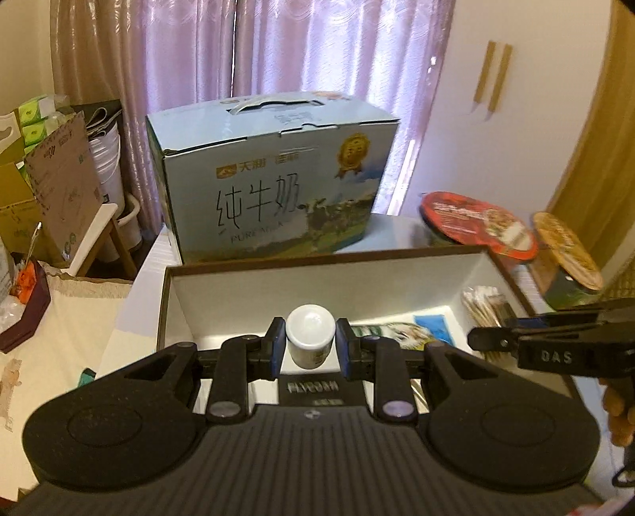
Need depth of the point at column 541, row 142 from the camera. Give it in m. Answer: Close to 0.500 m.
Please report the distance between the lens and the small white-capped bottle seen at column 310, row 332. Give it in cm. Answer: Approximately 14.5 cm.
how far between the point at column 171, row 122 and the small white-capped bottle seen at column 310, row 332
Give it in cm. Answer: That's roughly 22.9 cm.
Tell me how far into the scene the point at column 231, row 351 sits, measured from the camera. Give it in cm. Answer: It's roughly 9.0 cm from the lens.
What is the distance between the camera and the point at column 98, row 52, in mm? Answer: It's 858 mm away.
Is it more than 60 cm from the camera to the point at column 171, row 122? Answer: No.
